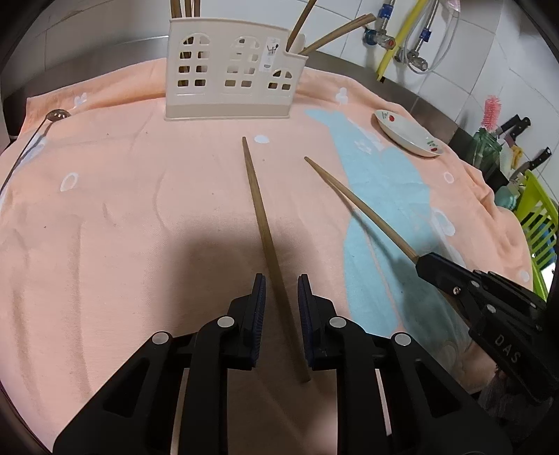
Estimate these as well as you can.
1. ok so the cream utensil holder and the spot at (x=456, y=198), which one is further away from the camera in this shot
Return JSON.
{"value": "spot at (x=456, y=198)"}
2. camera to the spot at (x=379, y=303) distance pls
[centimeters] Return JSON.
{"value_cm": 14.5}
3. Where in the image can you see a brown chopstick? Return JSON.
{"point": [257, 207]}
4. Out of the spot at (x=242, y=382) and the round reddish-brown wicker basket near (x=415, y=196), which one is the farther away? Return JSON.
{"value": null}
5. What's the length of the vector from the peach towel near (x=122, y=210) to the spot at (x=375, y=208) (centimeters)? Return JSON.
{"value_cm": 24.0}
